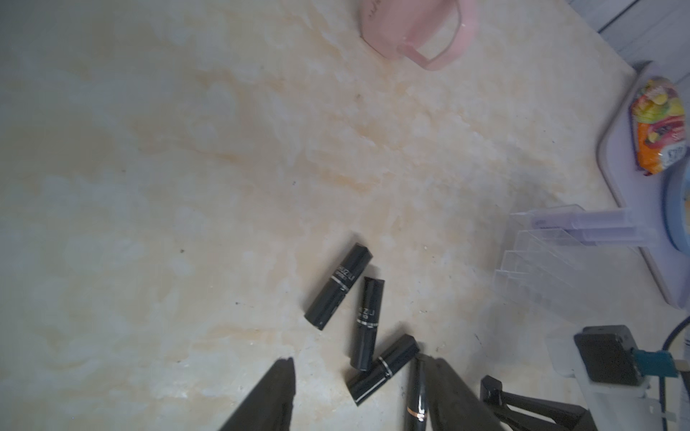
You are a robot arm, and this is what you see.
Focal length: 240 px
Tell me whether the jaws would still fall short of the pink mug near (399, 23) once pushed 10 centimetres along their axis.
Answer: Yes
In this wrist-cam shot, is the pink mug on the left or the right side of the fingers?
Answer: Right
vertical offset of the pink mug from the tool axis in the gripper's frame?
Answer: 13.7 centimetres up
